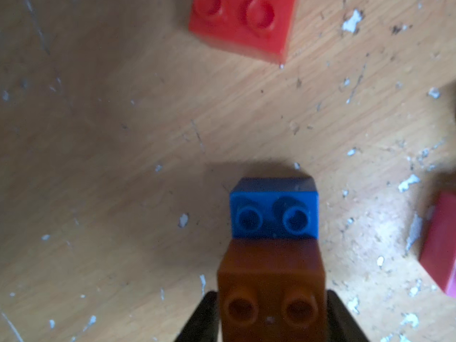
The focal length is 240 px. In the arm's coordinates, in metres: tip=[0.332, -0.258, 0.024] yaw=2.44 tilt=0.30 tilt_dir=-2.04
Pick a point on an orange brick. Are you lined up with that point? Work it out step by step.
Orange brick: pixel (270, 324)
Where the gripper would land: (265, 301)
Gap right in the image ≈ 0.003 m
Gap up in the image ≈ 0.006 m (measured parallel to the ground, though from here the point appears below the landing spot)
Image right, in the arm's axes = (cos(yaw), sin(yaw)) = (cos(2.44), sin(2.44)) = (-0.764, 0.645)
Image up, in the arm's axes = (-sin(yaw), cos(yaw)) = (-0.645, -0.764)
Move = gap right × image right + gap up × image up = 0.003 × (-0.764, 0.645) + 0.006 × (-0.645, -0.764) = (-0.006, -0.003) m
Target = tip + move = (0.332, -0.258) + (-0.006, -0.003) = (0.326, -0.261) m
Distance to move = √((-0.006)² + (-0.003)²) = 0.007 m
Lined up (within 0.02 m)? 0.007 < 0.02, so yes
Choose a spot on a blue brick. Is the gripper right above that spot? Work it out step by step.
Blue brick: pixel (274, 214)
Where the gripper would land: (265, 301)
Gap right in the image ≈ 0.004 m
Gap up in the image ≈ 0.034 m
Image right, in the arm's axes = (cos(yaw), sin(yaw)) = (cos(2.44), sin(2.44)) = (-0.764, 0.645)
Image up, in the arm's axes = (-sin(yaw), cos(yaw)) = (-0.645, -0.764)
Move = gap right × image right + gap up × image up = 0.004 × (-0.764, 0.645) + 0.034 × (-0.645, -0.764) = (-0.025, -0.023) m
Target = tip + move = (0.332, -0.258) + (-0.025, -0.023) = (0.307, -0.281) m
Distance to move = √((-0.025)² + (-0.023)²) = 0.034 m
Lined up (within 0.02 m)? 0.034 ≥ 0.02, so no
